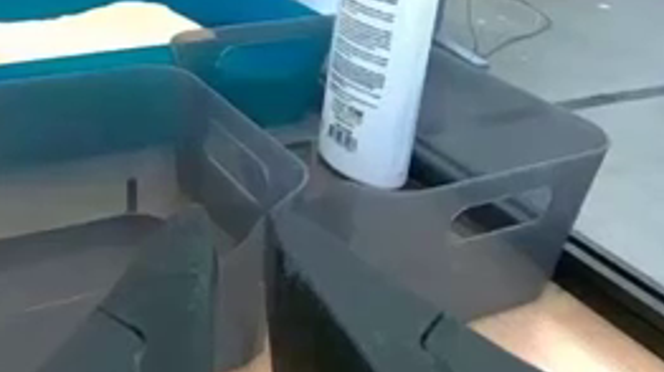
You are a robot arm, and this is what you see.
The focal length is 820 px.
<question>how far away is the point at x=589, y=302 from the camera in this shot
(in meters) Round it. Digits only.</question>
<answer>0.41</answer>
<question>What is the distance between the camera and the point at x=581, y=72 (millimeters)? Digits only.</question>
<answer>3221</answer>
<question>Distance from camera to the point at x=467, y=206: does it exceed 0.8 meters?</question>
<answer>No</answer>
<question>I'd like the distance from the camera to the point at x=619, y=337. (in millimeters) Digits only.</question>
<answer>392</answer>
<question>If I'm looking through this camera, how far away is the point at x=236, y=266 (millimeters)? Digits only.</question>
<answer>304</answer>
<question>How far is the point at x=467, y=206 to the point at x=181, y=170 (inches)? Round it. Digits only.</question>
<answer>6</answer>
